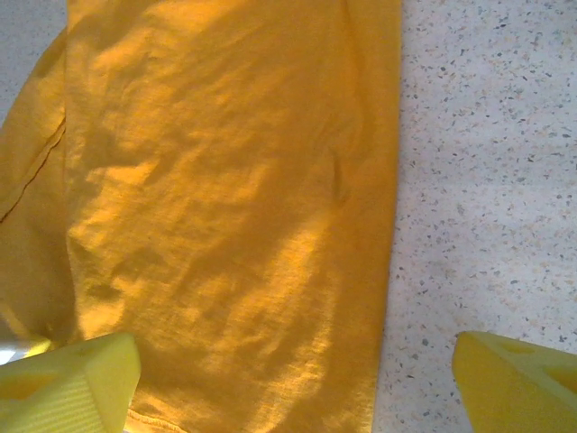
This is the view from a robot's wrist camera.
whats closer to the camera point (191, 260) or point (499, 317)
point (499, 317)
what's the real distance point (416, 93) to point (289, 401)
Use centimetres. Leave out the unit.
21.5
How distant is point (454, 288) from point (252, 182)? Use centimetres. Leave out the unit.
15.1
